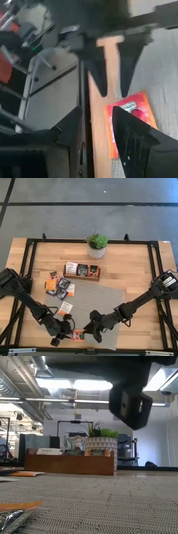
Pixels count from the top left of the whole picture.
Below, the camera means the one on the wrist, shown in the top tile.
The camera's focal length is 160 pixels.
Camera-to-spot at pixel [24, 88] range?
87.4 in.
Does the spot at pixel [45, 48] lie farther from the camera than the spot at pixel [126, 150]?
Yes.
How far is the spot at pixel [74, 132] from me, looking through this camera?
2.7 in.
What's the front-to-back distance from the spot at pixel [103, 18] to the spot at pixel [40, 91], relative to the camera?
71.4 in.
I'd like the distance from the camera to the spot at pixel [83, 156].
8.9 in.
